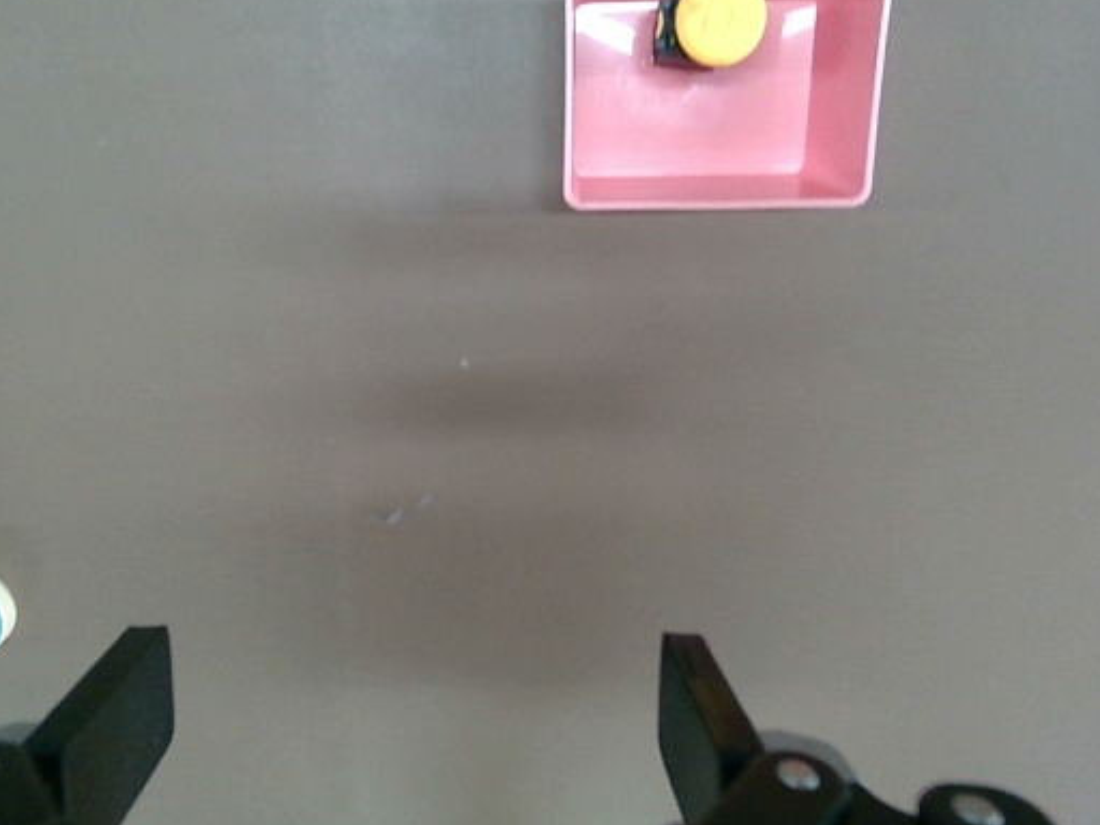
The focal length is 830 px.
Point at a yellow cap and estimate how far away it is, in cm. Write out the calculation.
Location: (722, 13)
Endpoints: (675, 19), (765, 19)
Span in the image = 765 - 675 = 90 px
Real span ≈ 3.9 cm
Distance = focal length · real span / span in the image = 830 · 3.9 / 90 = 36.0 cm
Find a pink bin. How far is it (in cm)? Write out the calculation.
Location: (776, 132)
Endpoints: (566, 82), (879, 82)
Span in the image = 879 - 566 = 313 px
Real span ≈ 15.3 cm
Distance = focal length · real span / span in the image = 830 · 15.3 / 313 = 40.6 cm
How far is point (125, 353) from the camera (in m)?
0.49
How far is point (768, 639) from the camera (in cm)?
53.7
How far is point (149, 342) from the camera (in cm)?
49.1
